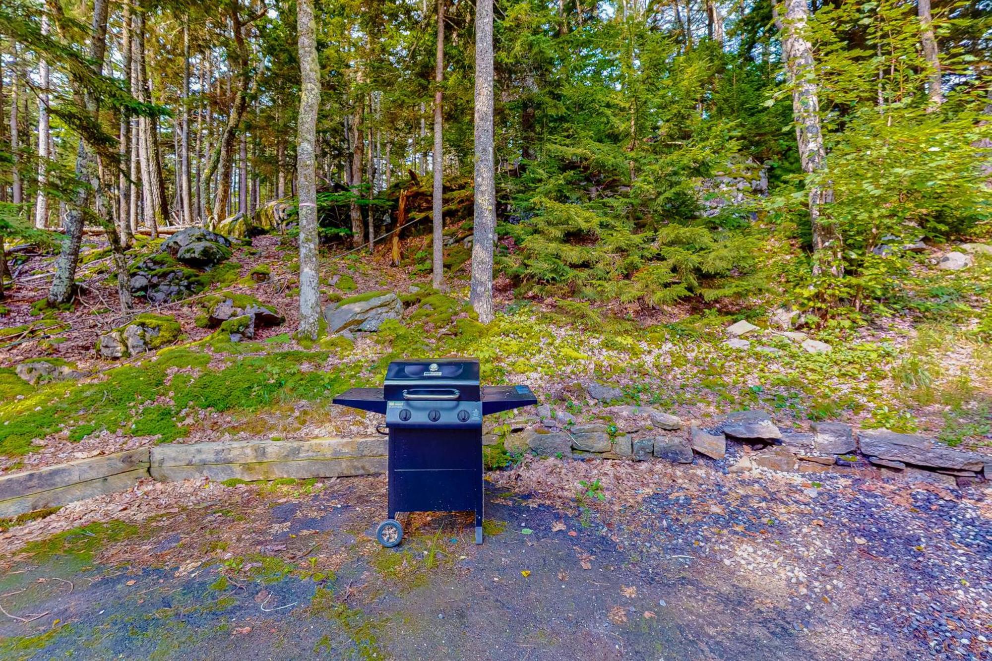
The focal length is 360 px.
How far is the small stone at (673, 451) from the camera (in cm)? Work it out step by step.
Edges: (653, 447), (692, 451)
Real size ≈ 39.8 cm
Size in the image = √((692 − 653)² + (451 − 447)²) = 39 px
Distance = focal length × real size ÷ size in the image = 360 × 39.8 ÷ 39 = 367.4 cm
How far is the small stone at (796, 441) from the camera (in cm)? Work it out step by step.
Edges: (782, 440), (813, 441)
Real size ≈ 30.7 cm
Size in the image = √((813 − 782)² + (441 − 440)²) = 31 px
Distance = focal length × real size ÷ size in the image = 360 × 30.7 ÷ 31 = 356.5 cm
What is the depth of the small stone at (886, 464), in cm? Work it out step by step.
Edges: (868, 460), (905, 467)
Real size ≈ 33.9 cm
Size in the image = √((905 − 868)² + (467 − 460)²) = 38 px
Distance = focal length × real size ÷ size in the image = 360 × 33.9 ÷ 38 = 321.2 cm
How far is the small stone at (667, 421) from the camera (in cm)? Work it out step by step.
Edges: (650, 417), (681, 425)
Real size ≈ 34.7 cm
Size in the image = √((681 − 650)² + (425 − 417)²) = 32 px
Distance = focal length × real size ÷ size in the image = 360 × 34.7 ÷ 32 = 390.4 cm
